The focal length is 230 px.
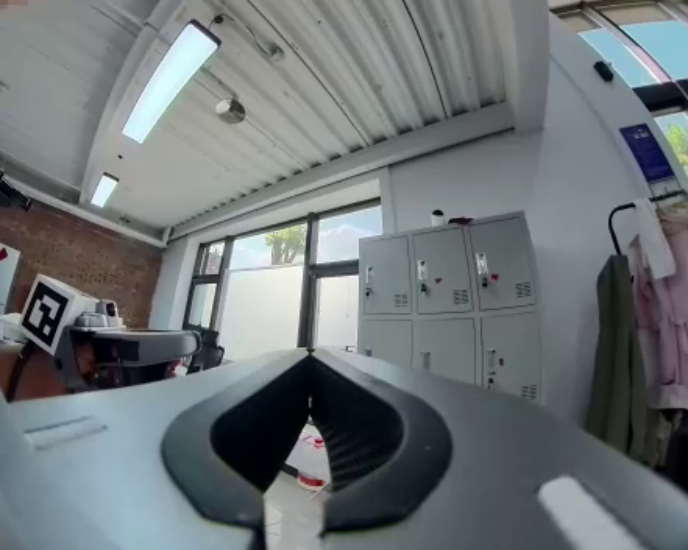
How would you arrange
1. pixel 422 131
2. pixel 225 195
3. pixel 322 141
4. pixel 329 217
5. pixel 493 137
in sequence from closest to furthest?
pixel 493 137 < pixel 422 131 < pixel 322 141 < pixel 329 217 < pixel 225 195

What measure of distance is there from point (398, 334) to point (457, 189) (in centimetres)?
116.3

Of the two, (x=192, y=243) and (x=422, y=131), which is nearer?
(x=422, y=131)

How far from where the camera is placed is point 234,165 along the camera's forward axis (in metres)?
2.301

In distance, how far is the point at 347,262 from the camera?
241.1 cm

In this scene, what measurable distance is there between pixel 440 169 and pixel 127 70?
249.5 cm

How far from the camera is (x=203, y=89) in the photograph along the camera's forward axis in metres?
1.263

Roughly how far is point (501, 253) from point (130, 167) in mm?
3966

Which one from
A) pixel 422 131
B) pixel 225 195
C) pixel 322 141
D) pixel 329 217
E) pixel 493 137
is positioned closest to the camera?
pixel 493 137

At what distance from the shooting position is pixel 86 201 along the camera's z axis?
2.763 m

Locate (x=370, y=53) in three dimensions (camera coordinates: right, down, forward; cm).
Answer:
(23.5, -139.6, 112.9)

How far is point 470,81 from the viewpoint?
1.286 m

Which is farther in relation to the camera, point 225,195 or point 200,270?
point 200,270

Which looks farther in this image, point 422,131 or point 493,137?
point 422,131

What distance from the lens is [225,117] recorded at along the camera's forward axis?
1164 millimetres

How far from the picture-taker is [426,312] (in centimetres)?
117.4

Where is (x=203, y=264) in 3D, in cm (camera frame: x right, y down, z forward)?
(-279.3, -14.3, 421.5)

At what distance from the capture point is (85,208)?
9.425 ft

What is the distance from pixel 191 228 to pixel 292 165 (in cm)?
289.9

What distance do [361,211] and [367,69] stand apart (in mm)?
1428

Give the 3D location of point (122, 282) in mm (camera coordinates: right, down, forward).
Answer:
(-4939, 402, 3992)

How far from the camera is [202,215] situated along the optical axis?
12.132 feet

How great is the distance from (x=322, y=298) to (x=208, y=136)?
2.063 m
